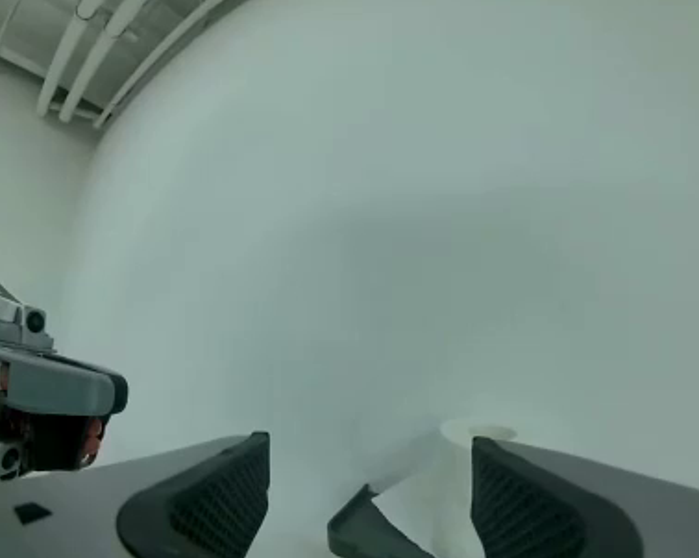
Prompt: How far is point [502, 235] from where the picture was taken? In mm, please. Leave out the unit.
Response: 264

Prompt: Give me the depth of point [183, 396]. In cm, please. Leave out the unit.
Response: 45.0

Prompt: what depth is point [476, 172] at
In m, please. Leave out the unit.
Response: 0.291

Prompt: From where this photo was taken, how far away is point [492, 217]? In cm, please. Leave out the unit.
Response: 27.3

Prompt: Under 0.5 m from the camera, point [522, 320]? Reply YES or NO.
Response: YES

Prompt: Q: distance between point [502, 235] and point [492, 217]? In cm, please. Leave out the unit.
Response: 2.3

